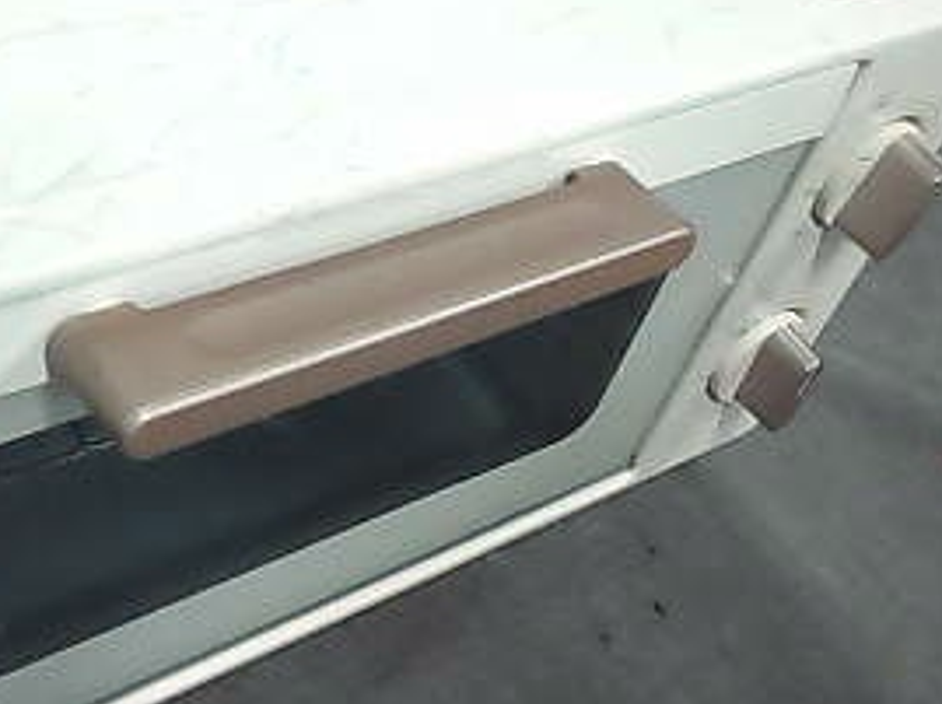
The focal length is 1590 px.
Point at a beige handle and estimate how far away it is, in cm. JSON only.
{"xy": [197, 369], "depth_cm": 26.8}
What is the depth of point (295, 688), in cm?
45.4
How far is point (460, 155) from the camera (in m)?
0.309
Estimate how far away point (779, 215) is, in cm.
42.0
